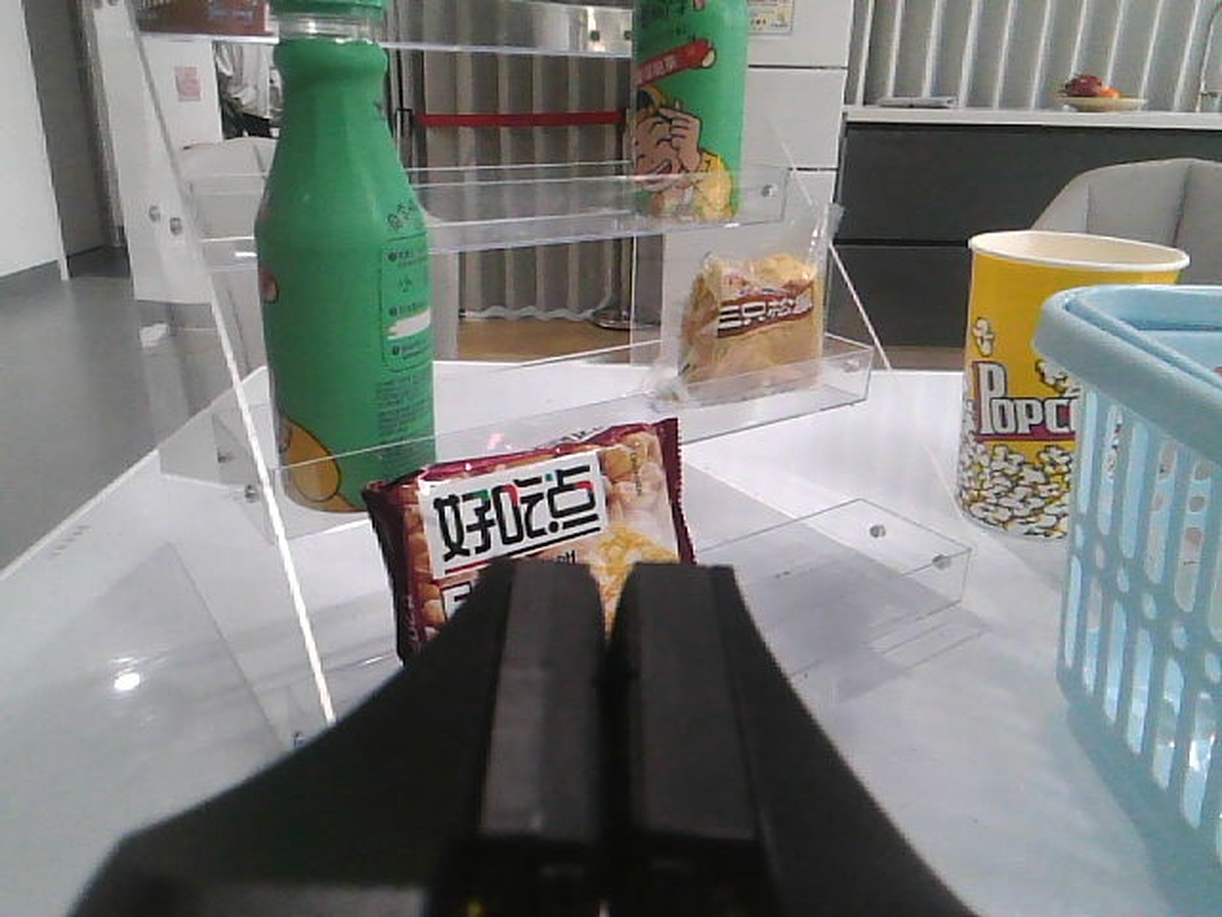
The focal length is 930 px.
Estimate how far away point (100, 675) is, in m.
0.45
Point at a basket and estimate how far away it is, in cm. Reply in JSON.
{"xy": [1146, 480], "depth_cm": 33.6}
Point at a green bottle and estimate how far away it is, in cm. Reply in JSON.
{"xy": [344, 268], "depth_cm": 35.0}
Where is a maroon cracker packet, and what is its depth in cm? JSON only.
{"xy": [547, 526], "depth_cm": 37.5}
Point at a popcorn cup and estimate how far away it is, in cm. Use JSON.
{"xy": [1041, 383], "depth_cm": 55.6}
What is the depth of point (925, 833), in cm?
36.0
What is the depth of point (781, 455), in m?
0.73
